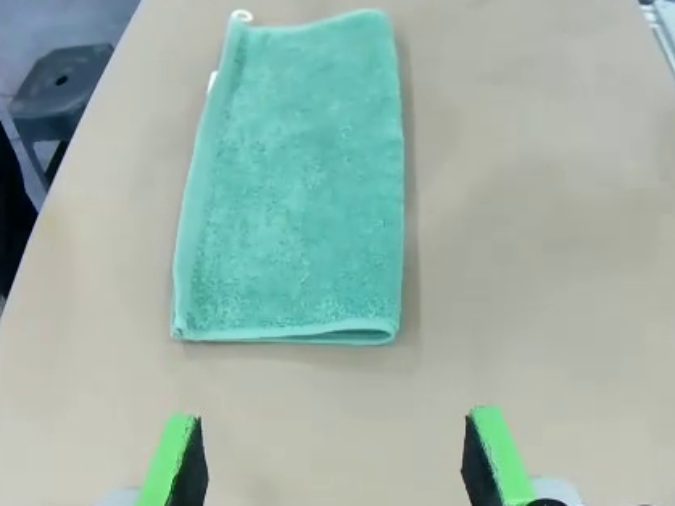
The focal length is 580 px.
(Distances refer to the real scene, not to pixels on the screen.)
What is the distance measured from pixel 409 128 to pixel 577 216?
16.0 centimetres

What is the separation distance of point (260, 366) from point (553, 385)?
0.199 m

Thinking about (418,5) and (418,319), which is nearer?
(418,319)

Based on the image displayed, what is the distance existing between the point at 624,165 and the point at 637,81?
0.393 feet

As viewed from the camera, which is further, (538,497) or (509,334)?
(509,334)

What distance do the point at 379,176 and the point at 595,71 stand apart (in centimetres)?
26.2

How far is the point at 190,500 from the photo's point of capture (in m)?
0.120

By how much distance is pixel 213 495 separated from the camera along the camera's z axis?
1.137 ft

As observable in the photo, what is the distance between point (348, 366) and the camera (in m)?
0.387

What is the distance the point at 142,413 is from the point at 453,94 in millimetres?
375

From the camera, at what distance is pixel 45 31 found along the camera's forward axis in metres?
2.197

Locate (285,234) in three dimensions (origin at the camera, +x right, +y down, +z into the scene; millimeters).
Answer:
(-38, -14, 435)

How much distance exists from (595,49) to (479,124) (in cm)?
18.0

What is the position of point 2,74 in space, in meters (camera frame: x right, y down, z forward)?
(-1.384, -0.753, 2.080)

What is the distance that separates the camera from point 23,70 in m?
2.072

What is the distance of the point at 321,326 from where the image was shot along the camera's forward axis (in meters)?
0.385

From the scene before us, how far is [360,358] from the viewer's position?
0.389m

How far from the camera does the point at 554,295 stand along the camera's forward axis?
0.401 meters

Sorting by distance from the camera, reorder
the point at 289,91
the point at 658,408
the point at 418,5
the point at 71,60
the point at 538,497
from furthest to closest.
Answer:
the point at 71,60 > the point at 418,5 > the point at 289,91 > the point at 658,408 > the point at 538,497

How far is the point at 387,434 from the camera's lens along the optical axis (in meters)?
0.360

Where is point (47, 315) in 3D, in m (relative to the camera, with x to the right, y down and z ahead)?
(-0.232, 0.048, 0.429)

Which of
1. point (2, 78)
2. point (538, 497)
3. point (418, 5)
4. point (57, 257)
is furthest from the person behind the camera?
point (2, 78)

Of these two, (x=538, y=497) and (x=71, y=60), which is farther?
(x=71, y=60)
